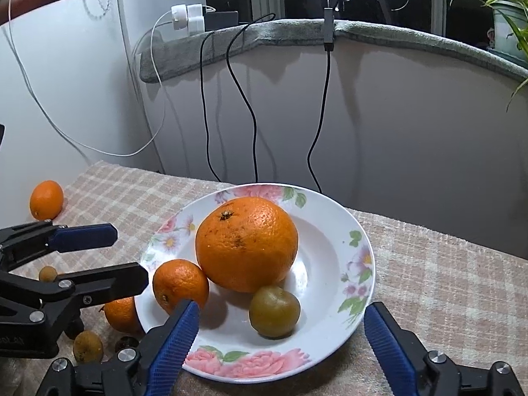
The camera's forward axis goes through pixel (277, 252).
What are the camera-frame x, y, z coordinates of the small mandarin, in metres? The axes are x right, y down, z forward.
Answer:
(-0.060, 0.030, 0.146)
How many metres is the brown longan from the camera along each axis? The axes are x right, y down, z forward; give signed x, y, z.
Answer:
(-0.147, 0.084, 0.141)
